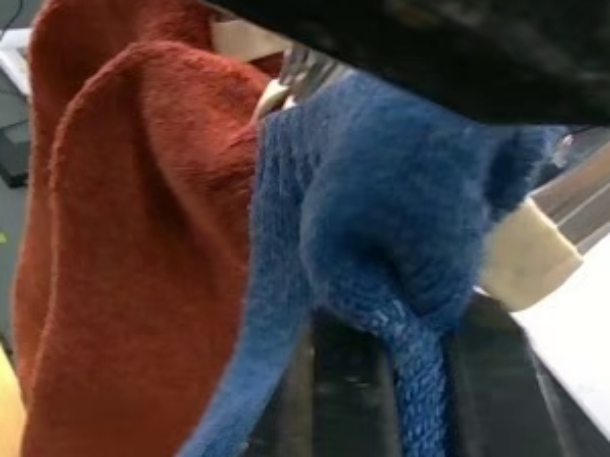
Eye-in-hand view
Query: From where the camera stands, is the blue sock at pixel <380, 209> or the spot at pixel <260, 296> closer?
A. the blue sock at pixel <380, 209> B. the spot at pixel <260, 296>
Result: A.
